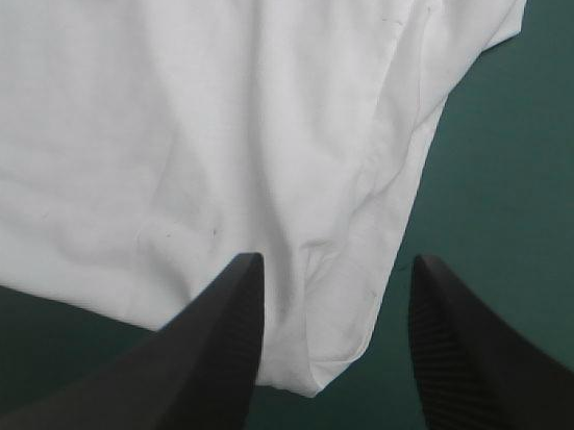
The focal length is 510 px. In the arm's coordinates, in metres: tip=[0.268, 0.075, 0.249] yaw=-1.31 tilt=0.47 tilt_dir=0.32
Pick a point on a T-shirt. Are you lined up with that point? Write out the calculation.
T-shirt: at (220, 94)
Where the gripper would land: (340, 247)
Offset right in the picture ~ -0.070 m
Offset up in the picture ~ 0.084 m
Picture right, in the arm's axes = (cos(yaw), sin(yaw)) = (cos(-1.31), sin(-1.31)) = (0.258, -0.966)
Picture up, in the arm's axes = (-sin(yaw), cos(yaw)) = (0.966, 0.258)
Move = offset right * picture right + offset up * picture up = -0.070 * (0.258, -0.966) + 0.084 * (0.966, 0.258) = (0.063, 0.089) m
Target = tip + move = (0.268, 0.075) + (0.063, 0.089) = (0.331, 0.164) m
Distance to move = sqrt(0.063**2 + 0.089**2) = 0.109 m
Lined up (within 0.02 m)? 0.109 >= 0.02, so no
